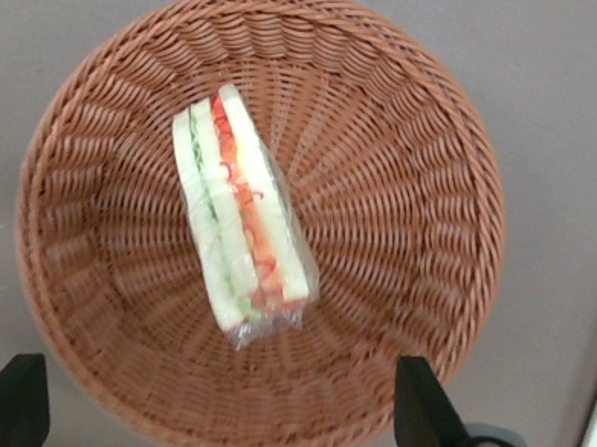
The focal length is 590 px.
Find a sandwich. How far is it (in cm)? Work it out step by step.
Pixel: (240, 214)
Edge pixels: (190, 232), (284, 195)
Apparent size = √((284 − 190)² + (232 − 195)²) = 101 px
Actual size ≈ 5.2 cm
Depth = focal length × actual size ÷ apparent size = 590 × 5.2 ÷ 101 = 30.4 cm
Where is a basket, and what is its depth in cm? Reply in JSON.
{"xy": [448, 260], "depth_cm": 37.8}
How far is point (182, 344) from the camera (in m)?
0.403
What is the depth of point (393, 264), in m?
0.399
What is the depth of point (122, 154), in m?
0.389
